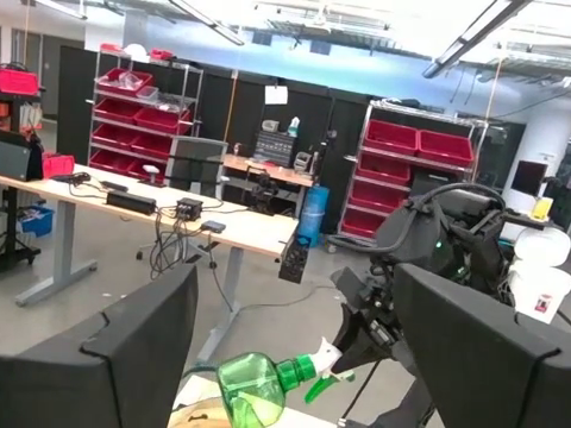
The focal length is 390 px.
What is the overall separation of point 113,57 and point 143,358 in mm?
5755

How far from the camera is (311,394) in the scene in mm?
504

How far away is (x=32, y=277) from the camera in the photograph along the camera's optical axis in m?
2.63

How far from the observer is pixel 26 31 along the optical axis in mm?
4878

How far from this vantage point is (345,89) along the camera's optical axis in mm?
5111

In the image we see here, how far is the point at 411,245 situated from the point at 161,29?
576.3cm

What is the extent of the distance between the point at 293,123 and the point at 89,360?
4.95 m

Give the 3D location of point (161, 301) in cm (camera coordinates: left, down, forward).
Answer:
(2.6, 1.8, 7.9)

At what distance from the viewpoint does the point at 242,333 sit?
2.54 meters

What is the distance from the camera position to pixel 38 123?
254.2 centimetres

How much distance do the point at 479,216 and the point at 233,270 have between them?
7.177ft

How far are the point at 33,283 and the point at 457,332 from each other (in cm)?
308.6

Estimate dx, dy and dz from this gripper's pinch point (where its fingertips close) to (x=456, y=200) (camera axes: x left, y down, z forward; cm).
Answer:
(-20.1, -3.6, 36.5)

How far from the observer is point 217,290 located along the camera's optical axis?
3004 millimetres

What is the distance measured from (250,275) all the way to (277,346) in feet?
3.37

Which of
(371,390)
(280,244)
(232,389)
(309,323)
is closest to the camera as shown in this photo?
(232,389)

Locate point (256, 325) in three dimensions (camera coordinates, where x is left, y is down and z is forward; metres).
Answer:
(0.208, 0.782, 2.691)

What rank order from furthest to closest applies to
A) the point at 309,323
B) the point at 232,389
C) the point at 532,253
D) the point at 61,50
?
the point at 61,50, the point at 532,253, the point at 309,323, the point at 232,389

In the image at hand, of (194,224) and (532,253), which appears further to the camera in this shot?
(532,253)

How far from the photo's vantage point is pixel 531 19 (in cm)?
402.2

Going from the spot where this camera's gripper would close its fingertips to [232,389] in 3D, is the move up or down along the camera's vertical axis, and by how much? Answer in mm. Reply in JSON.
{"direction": "down", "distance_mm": 189}

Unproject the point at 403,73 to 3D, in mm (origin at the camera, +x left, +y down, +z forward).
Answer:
(-1541, -1845, 5133)

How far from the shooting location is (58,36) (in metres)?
4.99

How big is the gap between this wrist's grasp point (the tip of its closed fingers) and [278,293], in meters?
3.19

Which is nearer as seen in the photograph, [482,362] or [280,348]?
[482,362]

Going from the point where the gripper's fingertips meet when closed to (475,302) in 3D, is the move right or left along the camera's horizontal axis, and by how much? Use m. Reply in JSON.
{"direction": "right", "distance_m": 0.035}

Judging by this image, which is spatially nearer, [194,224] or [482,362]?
[482,362]
